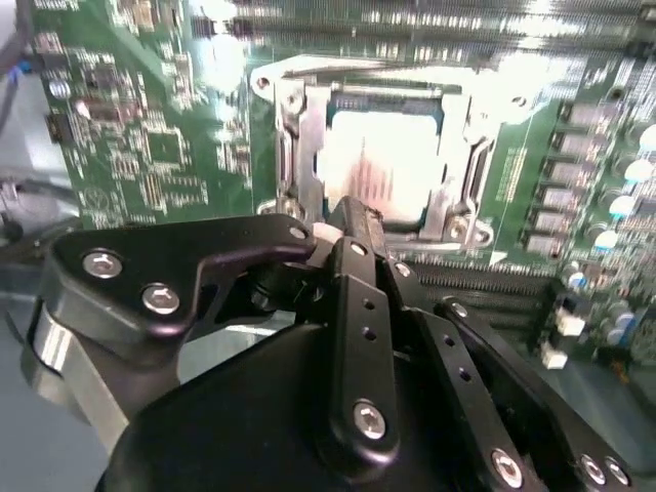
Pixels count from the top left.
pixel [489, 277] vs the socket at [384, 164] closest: the socket at [384, 164]
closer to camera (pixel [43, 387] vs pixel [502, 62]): pixel [43, 387]
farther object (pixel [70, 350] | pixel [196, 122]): pixel [196, 122]
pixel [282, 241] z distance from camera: 10.5 cm
